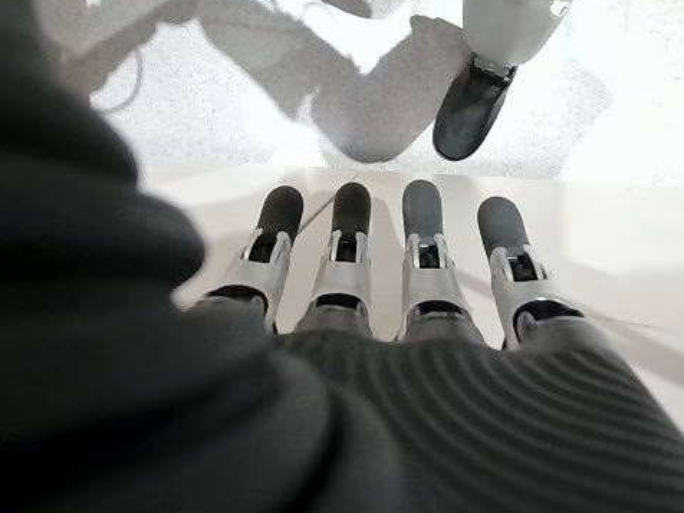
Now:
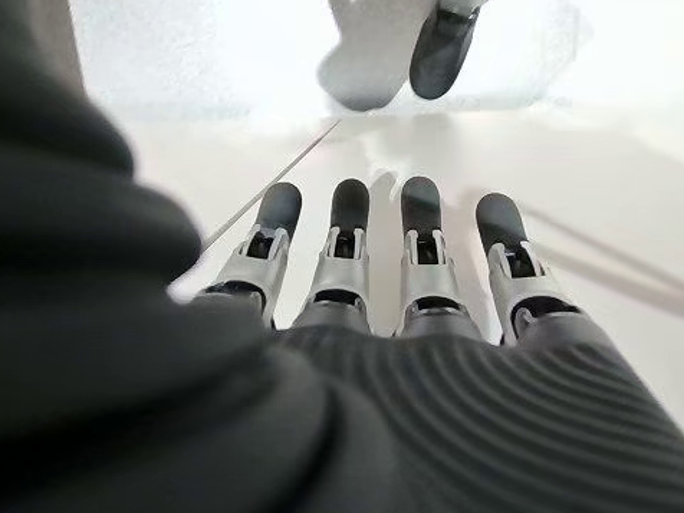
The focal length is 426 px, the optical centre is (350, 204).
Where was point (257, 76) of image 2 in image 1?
[273, 120]
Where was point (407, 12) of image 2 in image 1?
[436, 69]
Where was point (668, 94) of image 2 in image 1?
out of view
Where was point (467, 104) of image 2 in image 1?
[493, 169]
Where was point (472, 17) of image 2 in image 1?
[506, 80]
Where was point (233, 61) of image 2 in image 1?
[249, 102]
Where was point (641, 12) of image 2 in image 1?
[683, 90]
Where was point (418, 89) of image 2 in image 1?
[442, 149]
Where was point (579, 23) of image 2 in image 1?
[617, 96]
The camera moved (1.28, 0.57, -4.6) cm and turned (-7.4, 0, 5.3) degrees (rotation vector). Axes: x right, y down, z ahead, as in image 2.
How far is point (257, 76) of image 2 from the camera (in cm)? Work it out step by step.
Match in image 1: (273, 120)
Lens distortion: small
Corrected for the turn = (273, 120) rotated by (7.4, 0, -5.3) degrees = (260, 69)
Parallax in y = 69 - 76 = -7 px, too small to triangulate
Depth by eye ~ 54.7 cm
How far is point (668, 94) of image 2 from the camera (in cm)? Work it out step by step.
Match in image 1: out of view, so can't triangulate
Depth by eye ~ 49.9 cm
